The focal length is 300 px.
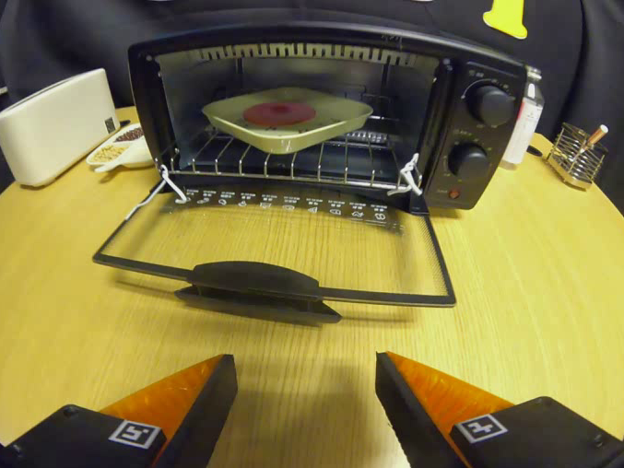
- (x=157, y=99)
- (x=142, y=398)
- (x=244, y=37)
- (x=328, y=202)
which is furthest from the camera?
(x=328, y=202)

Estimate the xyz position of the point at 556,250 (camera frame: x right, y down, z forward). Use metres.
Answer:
(0.285, 0.019, 0.265)

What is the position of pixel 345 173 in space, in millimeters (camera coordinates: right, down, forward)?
(29, -61, 260)

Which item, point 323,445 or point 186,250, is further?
point 186,250

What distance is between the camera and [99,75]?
1.106 ft

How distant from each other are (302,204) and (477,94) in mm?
198

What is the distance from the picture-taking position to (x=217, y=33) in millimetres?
162

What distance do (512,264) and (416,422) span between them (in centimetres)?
23.7

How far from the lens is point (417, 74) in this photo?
22.0 cm

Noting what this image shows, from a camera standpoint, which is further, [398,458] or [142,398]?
[398,458]

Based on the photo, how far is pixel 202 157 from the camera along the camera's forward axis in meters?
0.28

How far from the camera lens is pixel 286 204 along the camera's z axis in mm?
294

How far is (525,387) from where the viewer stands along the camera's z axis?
0.15 m

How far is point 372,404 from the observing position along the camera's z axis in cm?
15.7

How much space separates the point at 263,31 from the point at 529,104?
0.39 metres

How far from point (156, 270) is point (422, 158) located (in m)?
0.23

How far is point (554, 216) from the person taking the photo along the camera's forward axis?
1.035ft

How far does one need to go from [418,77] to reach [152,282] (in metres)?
0.30

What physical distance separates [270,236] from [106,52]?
2.413ft

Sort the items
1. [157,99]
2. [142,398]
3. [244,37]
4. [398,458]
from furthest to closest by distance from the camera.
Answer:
[157,99], [244,37], [398,458], [142,398]

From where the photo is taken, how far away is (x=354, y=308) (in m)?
0.21

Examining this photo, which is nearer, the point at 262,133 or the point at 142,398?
the point at 142,398

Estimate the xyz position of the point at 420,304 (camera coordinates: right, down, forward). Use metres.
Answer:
(0.069, 0.050, 0.177)
